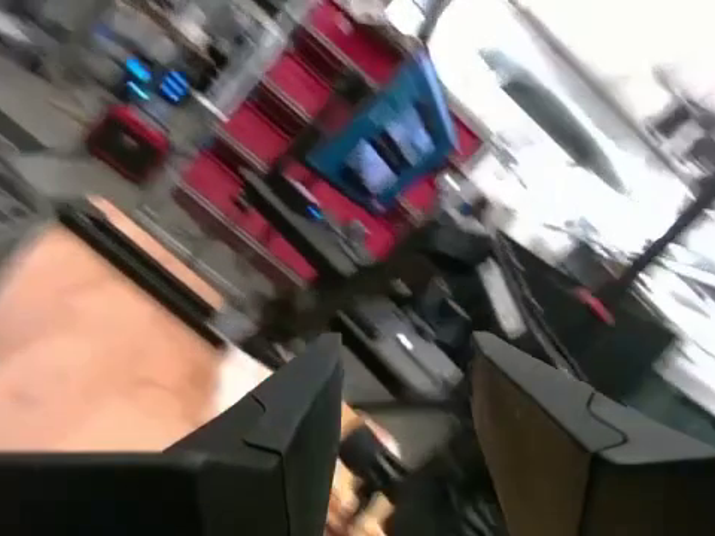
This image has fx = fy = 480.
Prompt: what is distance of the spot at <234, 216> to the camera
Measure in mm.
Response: The spot at <234, 216> sits about 2498 mm away.

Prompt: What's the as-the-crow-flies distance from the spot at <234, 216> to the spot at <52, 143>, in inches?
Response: Estimated: 50.5 in.

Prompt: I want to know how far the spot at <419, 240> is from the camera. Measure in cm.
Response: It's roughly 59.7 cm from the lens.

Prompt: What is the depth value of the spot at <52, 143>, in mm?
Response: Close to 2815 mm.

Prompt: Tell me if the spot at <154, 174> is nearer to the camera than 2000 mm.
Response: No

